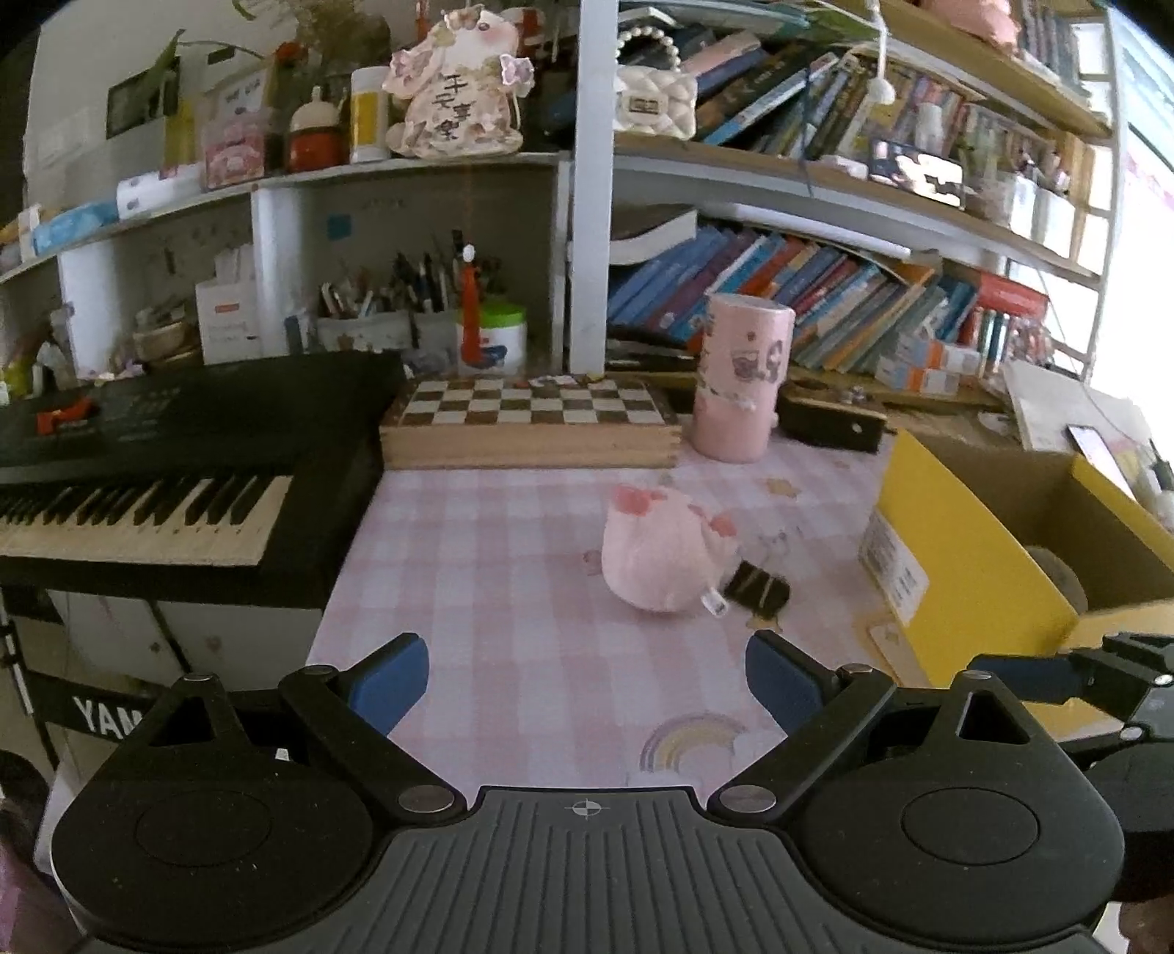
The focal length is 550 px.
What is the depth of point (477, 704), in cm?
28.9
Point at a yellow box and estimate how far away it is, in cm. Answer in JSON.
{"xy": [969, 588], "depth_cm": 27.5}
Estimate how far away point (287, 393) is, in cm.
53.7
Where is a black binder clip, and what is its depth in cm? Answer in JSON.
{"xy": [760, 589], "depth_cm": 36.5}
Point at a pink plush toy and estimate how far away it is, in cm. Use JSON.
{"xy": [661, 558], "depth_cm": 32.6}
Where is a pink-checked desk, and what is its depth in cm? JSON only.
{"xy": [514, 588], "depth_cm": 37.5}
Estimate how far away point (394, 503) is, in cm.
46.0
